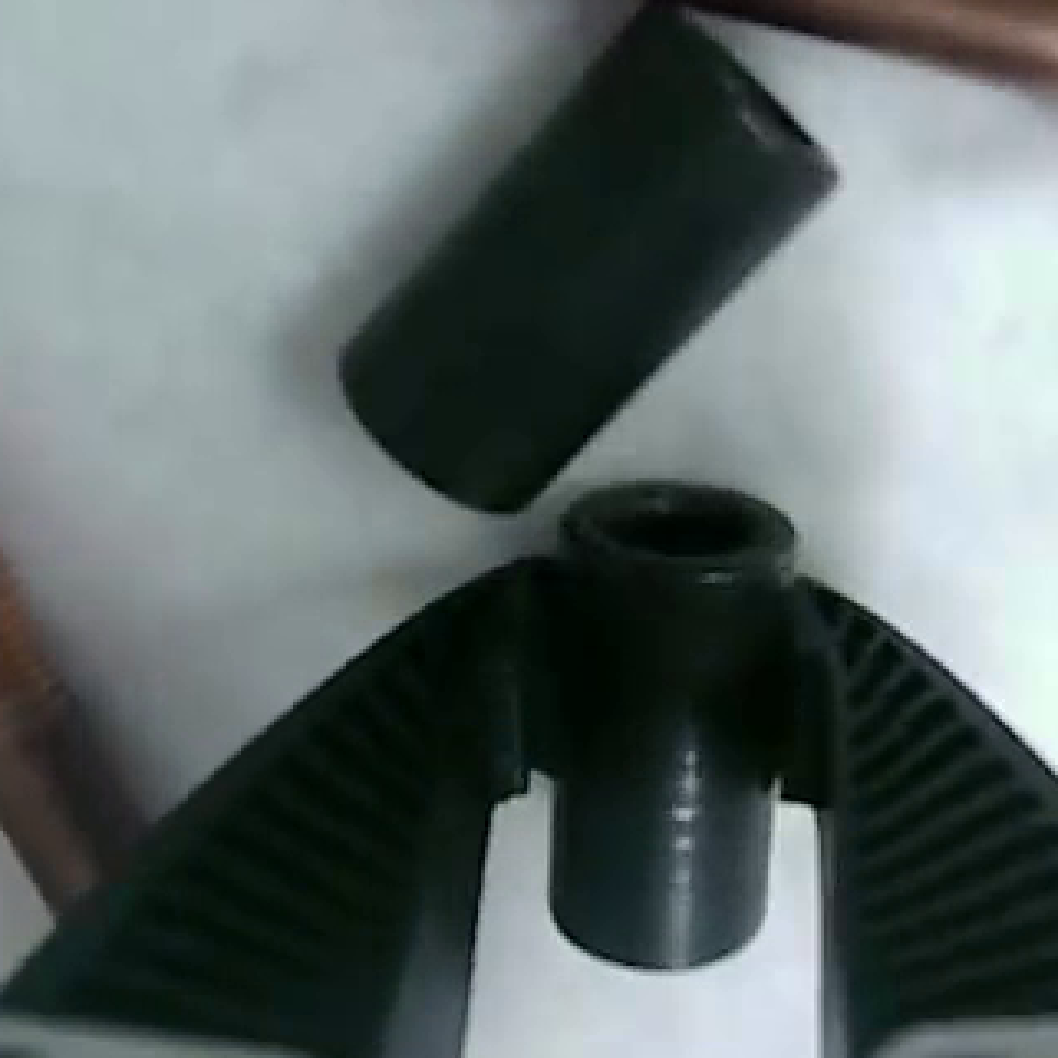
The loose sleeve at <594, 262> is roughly 1.7 centimeters across.
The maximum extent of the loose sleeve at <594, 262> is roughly 3.6 centimeters.
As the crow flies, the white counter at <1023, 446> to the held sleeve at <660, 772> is 3.8 centimeters.
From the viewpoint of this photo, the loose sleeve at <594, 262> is 9.9 centimeters away.
